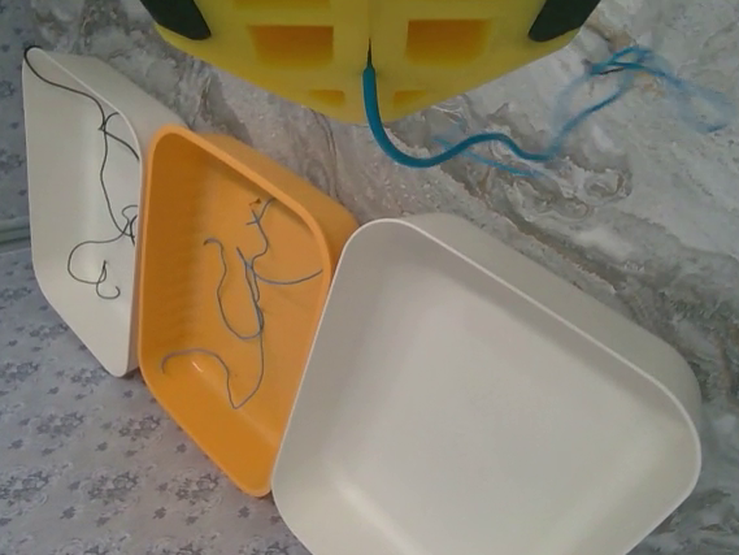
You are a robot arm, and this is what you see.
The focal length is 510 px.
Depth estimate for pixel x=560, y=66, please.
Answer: approx. 31.8cm
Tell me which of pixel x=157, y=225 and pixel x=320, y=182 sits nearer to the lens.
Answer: pixel x=320, y=182
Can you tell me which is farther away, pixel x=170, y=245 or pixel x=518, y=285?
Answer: pixel x=170, y=245
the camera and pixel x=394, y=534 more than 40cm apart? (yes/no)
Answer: yes
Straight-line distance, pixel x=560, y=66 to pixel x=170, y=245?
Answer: approx. 43.1cm
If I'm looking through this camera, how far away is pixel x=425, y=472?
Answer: approx. 47.9cm
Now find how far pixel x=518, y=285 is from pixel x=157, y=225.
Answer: approx. 39.8cm
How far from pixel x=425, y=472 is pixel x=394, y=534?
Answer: approx. 9.4cm
